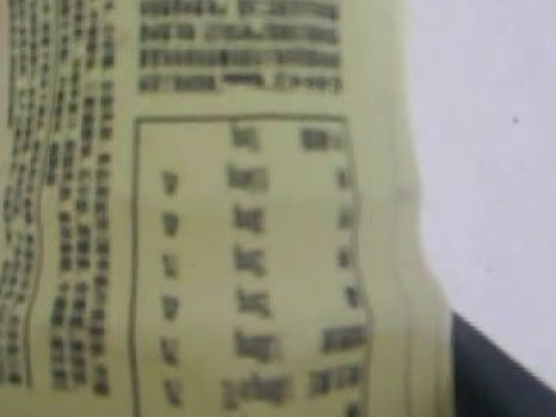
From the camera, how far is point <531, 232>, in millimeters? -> I'd estimate 181 mm.
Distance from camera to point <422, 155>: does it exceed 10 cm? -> yep
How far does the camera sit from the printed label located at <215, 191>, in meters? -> Depth: 0.082 m.
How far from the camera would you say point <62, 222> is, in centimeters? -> 8.5 cm or so.
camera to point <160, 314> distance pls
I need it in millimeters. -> Roughly 81 mm.
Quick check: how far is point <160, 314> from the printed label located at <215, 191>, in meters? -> It comes to 0.013 m.
